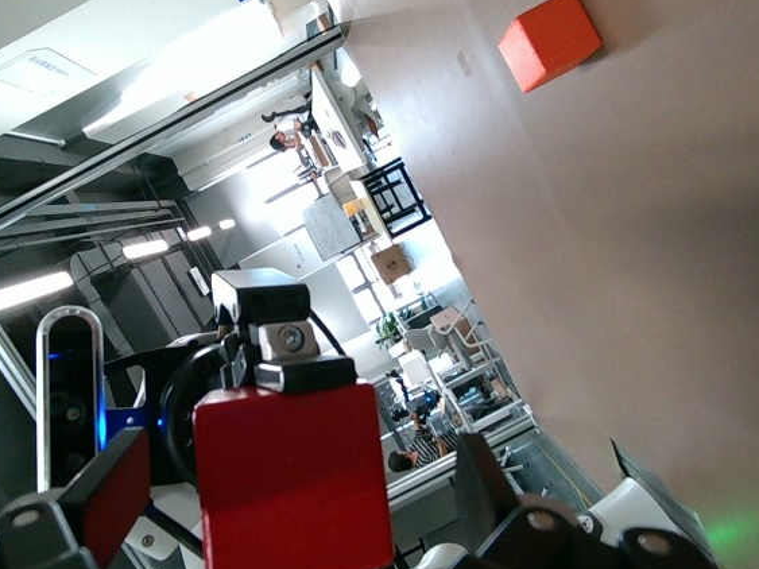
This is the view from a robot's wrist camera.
Give me the side offset to the red block at [552, 37], measured from the fingertips.
168 mm right

How far from the camera would you say the red block at [552, 37] is?
382 mm

